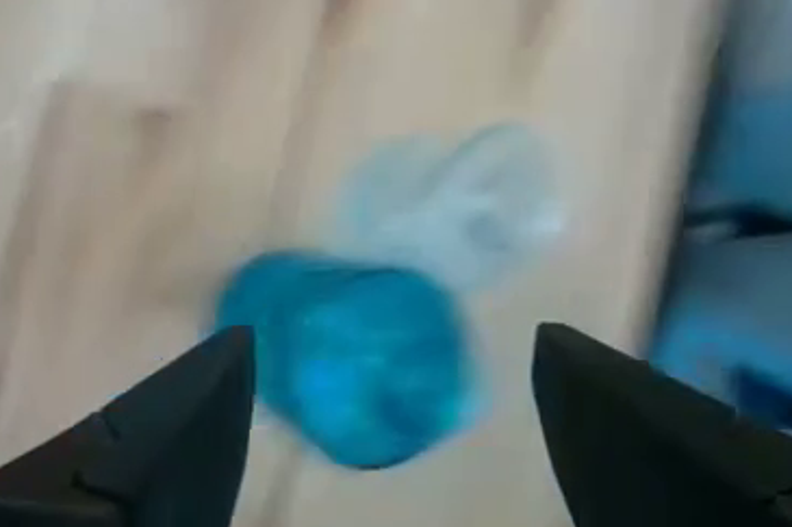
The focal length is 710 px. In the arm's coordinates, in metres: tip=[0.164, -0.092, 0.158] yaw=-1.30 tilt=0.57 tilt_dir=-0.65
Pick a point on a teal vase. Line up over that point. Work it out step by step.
Teal vase: at (348, 356)
Spot straight below the gripper: (159, 280)
Gap right in the picture ≈ 0.036 m
Gap up in the picture ≈ -0.018 m
Picture right, in the arm's axes = (cos(yaw), sin(yaw)) = (cos(-1.30), sin(-1.30)) = (0.267, -0.964)
Picture up, in the arm's axes = (-sin(yaw), cos(yaw)) = (0.964, 0.267)
Move = gap right × picture right + gap up × picture up = 0.036 × (0.267, -0.964) + (-0.018) × (0.964, 0.267) = (-0.008, -0.040) m
Goal = tip + move = (0.164, -0.092) + (-0.008, -0.040) = (0.156, -0.132) m
Length of the move = √((-0.008)² + (-0.040)²) = 0.041 m
Lined up before moving (within 0.02 m)? 0.041 ≥ 0.02, so no
